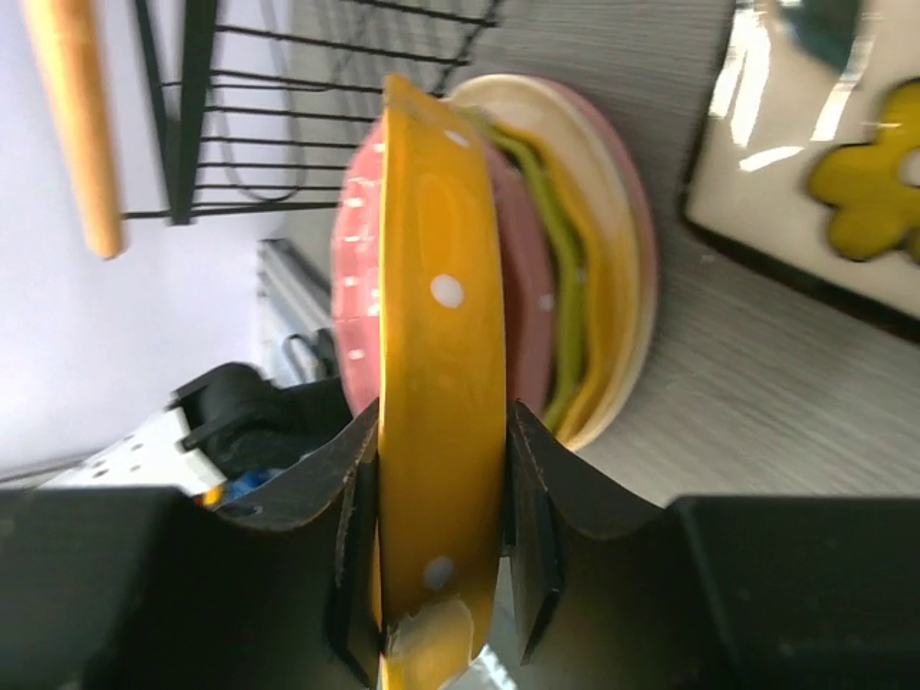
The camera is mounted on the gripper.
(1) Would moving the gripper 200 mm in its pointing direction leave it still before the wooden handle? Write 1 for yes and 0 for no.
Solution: 0
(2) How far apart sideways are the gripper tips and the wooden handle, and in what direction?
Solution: 124 mm left.
